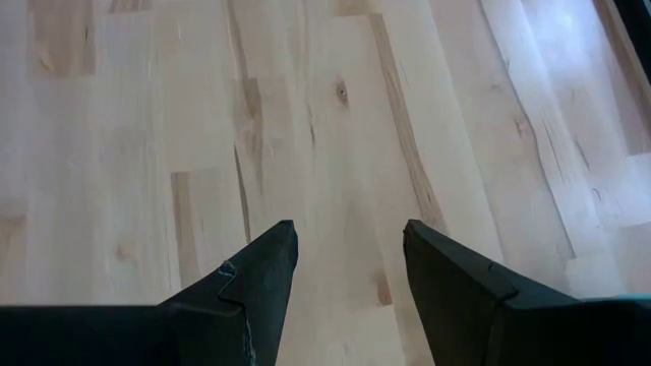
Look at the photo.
depth to the spot at pixel <352, 201> (cm): 23.1
camera-to-spot at pixel <520, 165> distance (cm): 25.4
measured depth of the spot at pixel <514, 227> (cm): 24.1
farther from viewpoint the spot at pixel <77, 96> vs the spot at pixel <278, 314>: spot at pixel <77, 96>
